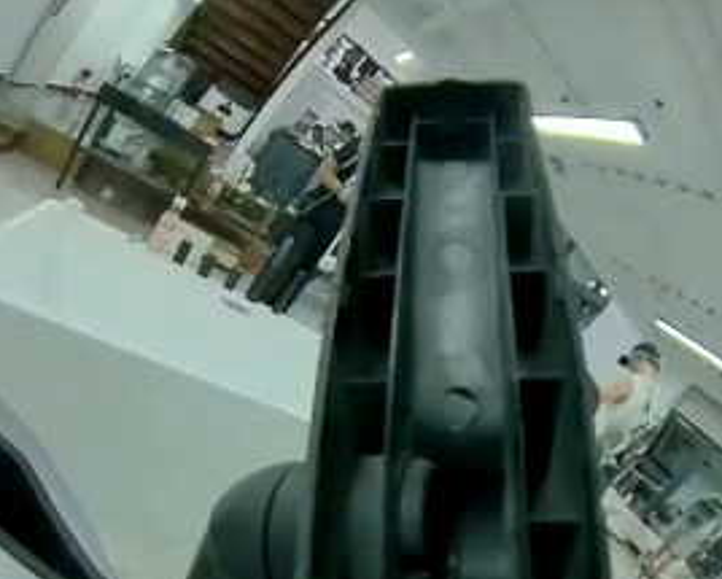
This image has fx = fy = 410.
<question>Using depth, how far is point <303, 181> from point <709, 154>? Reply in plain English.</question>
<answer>It comes to 3.60 m.</answer>
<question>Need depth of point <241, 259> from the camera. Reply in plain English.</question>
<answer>It's roughly 4.05 m from the lens.</answer>
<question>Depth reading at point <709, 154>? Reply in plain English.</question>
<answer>Around 2.21 m.</answer>
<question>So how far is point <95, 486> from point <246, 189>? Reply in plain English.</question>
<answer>Roughly 3.17 m.</answer>
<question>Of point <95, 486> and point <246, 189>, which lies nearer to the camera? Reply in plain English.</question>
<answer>Should be point <95, 486>.</answer>
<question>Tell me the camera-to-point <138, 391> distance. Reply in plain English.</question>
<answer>I'd estimate 0.91 m.</answer>
